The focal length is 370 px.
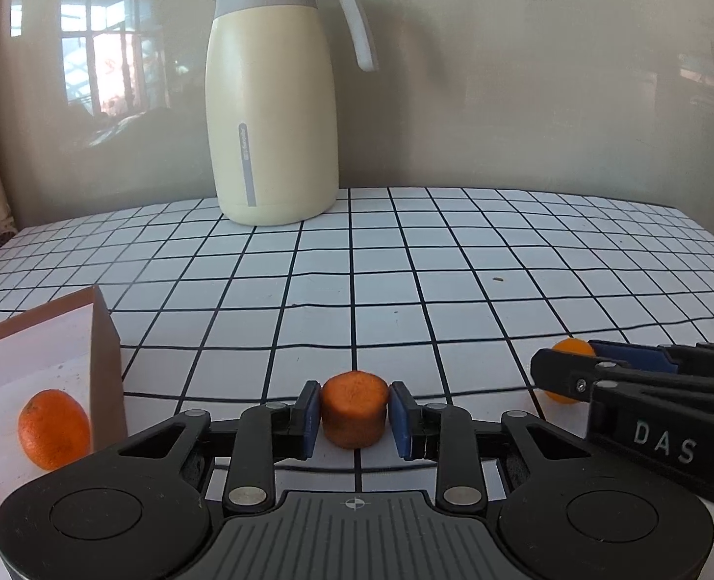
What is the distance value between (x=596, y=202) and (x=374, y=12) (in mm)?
390

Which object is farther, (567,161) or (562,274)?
(567,161)

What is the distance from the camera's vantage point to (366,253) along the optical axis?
0.306m

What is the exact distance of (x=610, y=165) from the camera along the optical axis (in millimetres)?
449

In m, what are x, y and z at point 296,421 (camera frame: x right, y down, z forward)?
(-0.018, 0.039, 0.105)

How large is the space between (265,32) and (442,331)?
289 millimetres

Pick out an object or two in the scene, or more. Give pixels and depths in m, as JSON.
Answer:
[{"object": "jug", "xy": [272, 111], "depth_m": 0.295}, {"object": "tablecloth", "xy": [454, 277], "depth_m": 0.274}, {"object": "wall", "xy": [552, 86], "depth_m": 0.395}, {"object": "orange fruit", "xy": [53, 429], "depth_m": 0.117}, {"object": "carrot chunk", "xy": [354, 417], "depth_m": 0.135}, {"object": "box", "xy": [106, 370], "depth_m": 0.156}]

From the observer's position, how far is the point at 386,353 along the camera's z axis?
0.684ft

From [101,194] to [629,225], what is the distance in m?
0.758

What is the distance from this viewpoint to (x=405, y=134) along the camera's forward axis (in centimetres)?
44.0

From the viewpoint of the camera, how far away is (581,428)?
0.153 m

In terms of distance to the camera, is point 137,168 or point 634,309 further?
point 137,168

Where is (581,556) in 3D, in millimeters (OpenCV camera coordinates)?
(36, 42, 38)

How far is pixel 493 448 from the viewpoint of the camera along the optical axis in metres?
0.088

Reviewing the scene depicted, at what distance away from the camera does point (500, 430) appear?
0.089 meters

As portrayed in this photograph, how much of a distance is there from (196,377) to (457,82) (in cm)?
43.8

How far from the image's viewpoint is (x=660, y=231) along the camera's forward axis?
36.2 centimetres

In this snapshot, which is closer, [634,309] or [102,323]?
[102,323]
